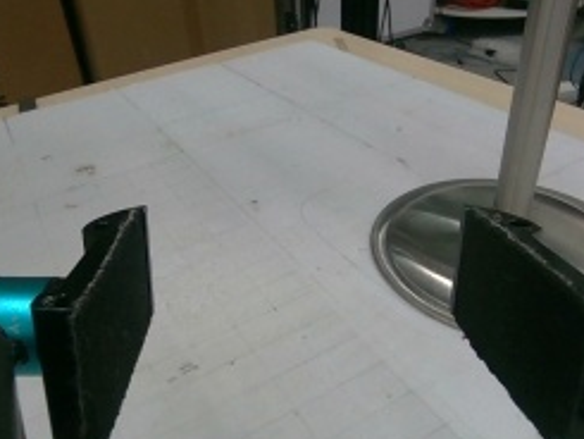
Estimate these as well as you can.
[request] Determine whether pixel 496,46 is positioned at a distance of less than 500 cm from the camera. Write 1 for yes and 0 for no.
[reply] 1
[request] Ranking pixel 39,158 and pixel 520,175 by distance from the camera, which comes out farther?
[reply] Between pixel 39,158 and pixel 520,175, the one lying at greater depth is pixel 39,158.
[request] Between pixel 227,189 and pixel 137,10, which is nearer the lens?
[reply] Checking pixel 137,10 against pixel 227,189, the one with less depth is pixel 227,189.
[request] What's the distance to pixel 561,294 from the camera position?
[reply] The camera's distance to pixel 561,294 comes out to 7.6 cm.
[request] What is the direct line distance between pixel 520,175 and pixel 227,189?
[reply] Between pixel 520,175 and pixel 227,189, the distance is 19.5 cm.
